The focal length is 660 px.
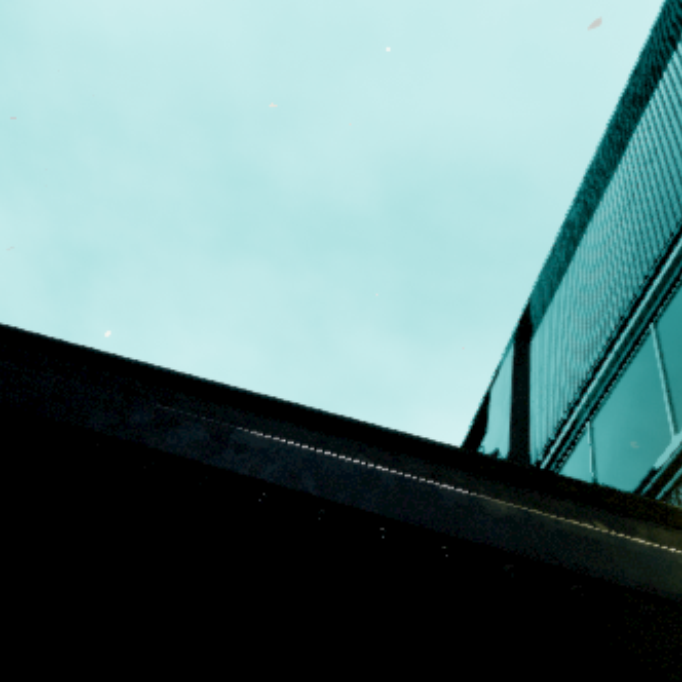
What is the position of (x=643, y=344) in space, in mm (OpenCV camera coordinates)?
(2386, 72, 5627)

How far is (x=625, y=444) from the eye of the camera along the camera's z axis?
5.37 metres

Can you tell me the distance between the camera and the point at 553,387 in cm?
733

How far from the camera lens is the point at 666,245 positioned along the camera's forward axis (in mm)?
5438

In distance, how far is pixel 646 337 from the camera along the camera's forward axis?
559cm

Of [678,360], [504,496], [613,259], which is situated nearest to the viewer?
[504,496]

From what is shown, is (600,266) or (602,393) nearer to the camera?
(602,393)

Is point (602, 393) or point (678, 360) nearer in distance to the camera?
point (678, 360)

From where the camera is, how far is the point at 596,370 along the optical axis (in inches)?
242

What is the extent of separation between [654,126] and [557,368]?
2.44m

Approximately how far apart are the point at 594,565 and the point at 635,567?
7cm

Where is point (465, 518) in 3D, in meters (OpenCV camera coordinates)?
(0.21, 0.32, 1.17)

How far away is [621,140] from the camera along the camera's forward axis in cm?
726

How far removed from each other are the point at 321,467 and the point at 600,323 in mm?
5753

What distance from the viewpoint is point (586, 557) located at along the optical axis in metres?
1.15

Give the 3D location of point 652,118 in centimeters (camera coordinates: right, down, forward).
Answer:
(286, -202, 676)

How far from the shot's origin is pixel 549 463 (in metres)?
6.74

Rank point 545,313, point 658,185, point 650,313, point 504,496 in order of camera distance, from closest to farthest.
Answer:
point 504,496 < point 650,313 < point 658,185 < point 545,313

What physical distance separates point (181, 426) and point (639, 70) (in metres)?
6.94

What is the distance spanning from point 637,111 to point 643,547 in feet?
22.4

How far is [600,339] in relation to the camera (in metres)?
6.28

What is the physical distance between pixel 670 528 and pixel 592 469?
4.81m
